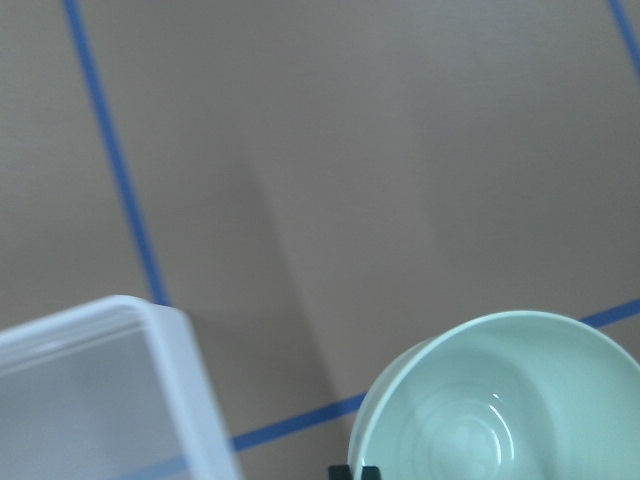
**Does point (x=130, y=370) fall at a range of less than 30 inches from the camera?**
Yes.

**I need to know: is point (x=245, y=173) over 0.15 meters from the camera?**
Yes.

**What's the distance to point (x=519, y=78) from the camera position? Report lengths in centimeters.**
~35.0 centimeters.

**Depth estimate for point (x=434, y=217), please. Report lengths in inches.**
~13.3 inches.

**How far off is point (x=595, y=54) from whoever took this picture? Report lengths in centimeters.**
~35.6 centimeters.

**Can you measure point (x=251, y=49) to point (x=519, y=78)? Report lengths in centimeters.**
~20.1 centimeters.

